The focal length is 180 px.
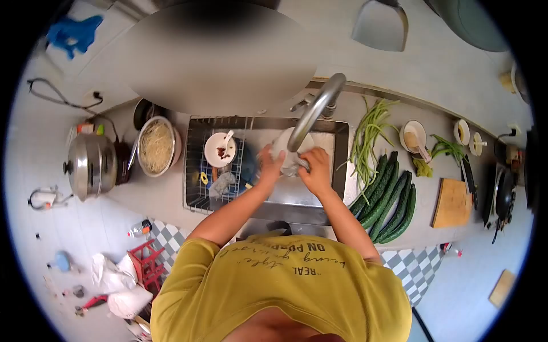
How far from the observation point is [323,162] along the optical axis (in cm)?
45.3

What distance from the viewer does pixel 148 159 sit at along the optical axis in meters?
0.59

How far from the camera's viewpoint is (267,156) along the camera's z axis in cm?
50.5

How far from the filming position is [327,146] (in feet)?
2.39

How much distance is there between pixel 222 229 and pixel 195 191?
447mm

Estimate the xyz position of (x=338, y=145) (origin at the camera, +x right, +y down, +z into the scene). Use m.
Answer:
(0.292, -0.112, 0.721)

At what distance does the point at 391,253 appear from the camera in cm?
122.7

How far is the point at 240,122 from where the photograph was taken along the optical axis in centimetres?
59.5

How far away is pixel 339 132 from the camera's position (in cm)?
71.8

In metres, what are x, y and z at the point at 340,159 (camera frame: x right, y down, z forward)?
(0.295, -0.049, 0.717)

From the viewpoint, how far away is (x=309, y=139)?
542mm

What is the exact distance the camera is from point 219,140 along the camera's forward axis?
65.3 centimetres

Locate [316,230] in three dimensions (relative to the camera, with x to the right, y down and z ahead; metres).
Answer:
(0.183, 0.244, 0.675)

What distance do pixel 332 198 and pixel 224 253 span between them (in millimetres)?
286

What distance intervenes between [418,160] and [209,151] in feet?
2.59

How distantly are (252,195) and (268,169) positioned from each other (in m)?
0.09

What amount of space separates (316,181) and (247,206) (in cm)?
18.3

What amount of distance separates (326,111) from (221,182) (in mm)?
476
